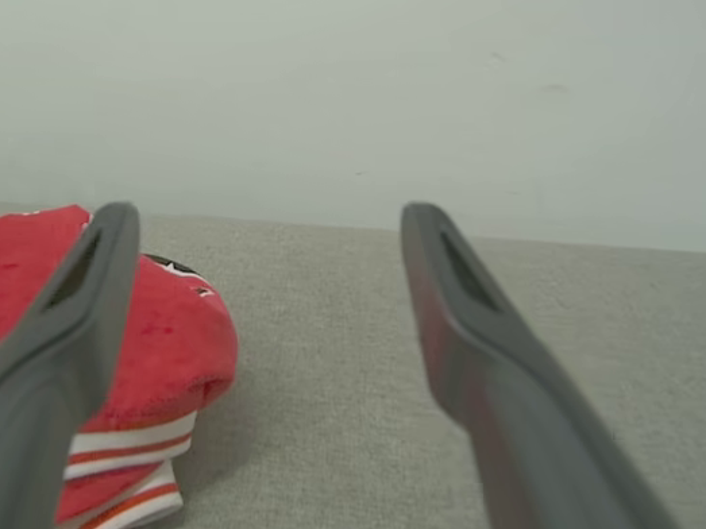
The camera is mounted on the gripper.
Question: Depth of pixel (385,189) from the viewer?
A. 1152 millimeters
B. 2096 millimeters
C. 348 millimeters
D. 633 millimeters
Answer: D

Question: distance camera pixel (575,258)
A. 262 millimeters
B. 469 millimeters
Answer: B

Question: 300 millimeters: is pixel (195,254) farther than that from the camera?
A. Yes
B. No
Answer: A

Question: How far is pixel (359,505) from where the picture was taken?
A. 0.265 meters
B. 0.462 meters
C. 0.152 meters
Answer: A

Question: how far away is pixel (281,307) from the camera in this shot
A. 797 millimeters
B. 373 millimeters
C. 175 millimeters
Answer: B

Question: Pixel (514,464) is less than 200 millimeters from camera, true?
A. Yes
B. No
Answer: A

